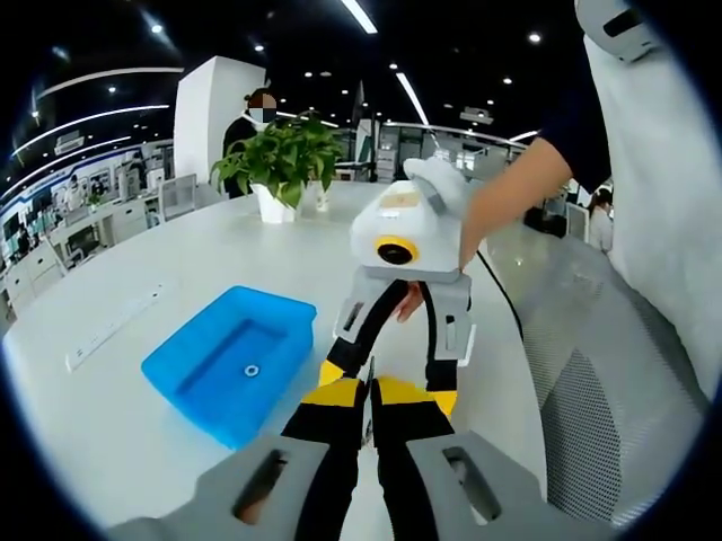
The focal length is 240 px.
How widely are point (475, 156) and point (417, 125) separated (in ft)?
5.287

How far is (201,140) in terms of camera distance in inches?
83.61

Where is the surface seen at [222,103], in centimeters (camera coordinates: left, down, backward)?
(183.6, -216.9, -206.7)

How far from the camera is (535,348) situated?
265mm

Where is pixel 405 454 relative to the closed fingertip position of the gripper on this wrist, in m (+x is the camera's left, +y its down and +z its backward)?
(-0.008, -0.004, 0.060)

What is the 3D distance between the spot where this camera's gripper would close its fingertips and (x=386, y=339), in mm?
169

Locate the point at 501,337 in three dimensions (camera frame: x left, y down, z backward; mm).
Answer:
(-187, 91, -283)

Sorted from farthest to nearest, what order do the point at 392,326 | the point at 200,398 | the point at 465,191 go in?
the point at 392,326
the point at 200,398
the point at 465,191

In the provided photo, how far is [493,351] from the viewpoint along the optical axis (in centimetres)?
26.2

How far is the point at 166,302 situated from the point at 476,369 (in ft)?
1.535

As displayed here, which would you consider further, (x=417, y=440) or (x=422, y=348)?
(x=422, y=348)

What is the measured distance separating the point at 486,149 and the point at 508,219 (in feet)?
20.112

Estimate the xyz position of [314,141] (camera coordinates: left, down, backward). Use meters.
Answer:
(0.145, -0.365, -0.586)

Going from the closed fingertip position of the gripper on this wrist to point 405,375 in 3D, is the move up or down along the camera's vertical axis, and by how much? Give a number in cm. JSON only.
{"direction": "down", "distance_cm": 5.1}

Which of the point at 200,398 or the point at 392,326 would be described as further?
the point at 392,326

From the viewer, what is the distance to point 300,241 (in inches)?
21.83

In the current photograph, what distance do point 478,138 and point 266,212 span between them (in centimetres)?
601.6

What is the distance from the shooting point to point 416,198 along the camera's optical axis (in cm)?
13.9

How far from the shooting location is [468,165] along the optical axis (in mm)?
5117

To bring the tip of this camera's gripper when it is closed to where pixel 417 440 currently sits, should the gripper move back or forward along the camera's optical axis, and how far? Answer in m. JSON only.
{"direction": "back", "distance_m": 0.056}

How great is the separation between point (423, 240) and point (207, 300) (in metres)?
0.344

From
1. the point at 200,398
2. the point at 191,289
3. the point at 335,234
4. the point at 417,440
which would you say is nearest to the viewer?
the point at 417,440

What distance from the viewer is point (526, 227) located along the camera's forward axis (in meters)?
4.414

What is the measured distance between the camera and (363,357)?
18.3 cm

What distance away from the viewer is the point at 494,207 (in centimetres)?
20.9

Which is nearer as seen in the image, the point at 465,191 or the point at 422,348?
the point at 465,191

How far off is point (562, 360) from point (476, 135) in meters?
6.156
